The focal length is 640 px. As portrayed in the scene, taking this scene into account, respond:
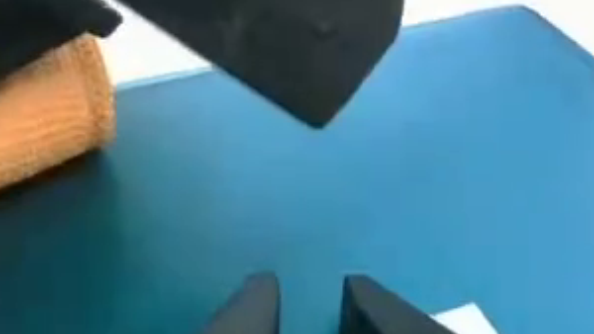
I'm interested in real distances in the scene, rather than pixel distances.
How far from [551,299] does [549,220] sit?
0.062 feet

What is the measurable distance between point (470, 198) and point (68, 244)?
0.259 ft

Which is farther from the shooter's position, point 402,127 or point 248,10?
point 402,127

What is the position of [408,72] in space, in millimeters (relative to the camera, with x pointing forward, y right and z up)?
(158, 26, 23)

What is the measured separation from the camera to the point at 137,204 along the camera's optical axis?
12.5cm

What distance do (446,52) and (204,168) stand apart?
70 millimetres

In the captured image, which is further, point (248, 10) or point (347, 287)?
point (347, 287)

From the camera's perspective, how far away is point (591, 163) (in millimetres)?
140

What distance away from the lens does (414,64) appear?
16.0cm

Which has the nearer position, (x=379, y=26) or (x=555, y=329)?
(x=379, y=26)

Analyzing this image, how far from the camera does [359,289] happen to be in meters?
0.098

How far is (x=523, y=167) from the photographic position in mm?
138

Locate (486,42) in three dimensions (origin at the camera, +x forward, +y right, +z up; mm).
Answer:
(168, 48, 31)

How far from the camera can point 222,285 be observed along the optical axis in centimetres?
11.4

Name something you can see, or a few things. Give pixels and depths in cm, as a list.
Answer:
- flat blue box (482, 190): 13.3 cm

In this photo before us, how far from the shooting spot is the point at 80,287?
111mm

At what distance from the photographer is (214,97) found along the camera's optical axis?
149 millimetres

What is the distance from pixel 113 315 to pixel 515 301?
0.231 ft
